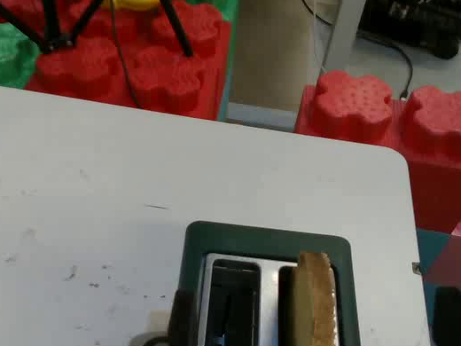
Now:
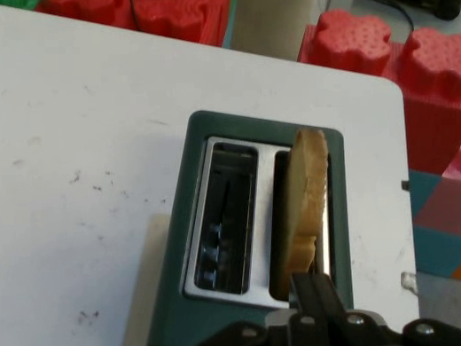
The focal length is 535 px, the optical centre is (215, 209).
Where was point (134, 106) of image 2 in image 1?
[131, 190]
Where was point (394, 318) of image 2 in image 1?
out of view
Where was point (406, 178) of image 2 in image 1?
[417, 260]
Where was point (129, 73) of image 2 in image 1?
[126, 153]
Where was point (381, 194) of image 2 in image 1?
[392, 278]
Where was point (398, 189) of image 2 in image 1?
[409, 273]
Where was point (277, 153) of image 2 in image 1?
[281, 268]
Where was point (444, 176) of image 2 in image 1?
[453, 234]
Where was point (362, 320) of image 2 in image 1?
out of view
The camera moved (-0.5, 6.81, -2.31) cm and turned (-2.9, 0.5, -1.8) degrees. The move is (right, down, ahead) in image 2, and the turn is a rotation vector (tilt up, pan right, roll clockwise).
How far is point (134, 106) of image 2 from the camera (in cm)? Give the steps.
Match in image 1: (131, 190)
Lens distortion: small
Corrected for the turn = (131, 190) rotated by (2.9, -0.5, 1.8) degrees = (127, 160)
Parallax in y = 160 − 106 = 54 px
Pixels from centre = 160 − 209 = -49 px
Depth = (focal length × move down − pixels from centre × move ahead) ÷ parallax = (535 × 6.81 − (-49) × (-2.31)) ÷ 54 = (3643.35 − 113.19) ÷ 54 = 3530.16 ÷ 54 = 65.4 cm
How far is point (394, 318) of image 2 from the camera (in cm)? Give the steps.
Match in image 1: out of view, so can't triangulate
Depth ≈ 51.5 cm
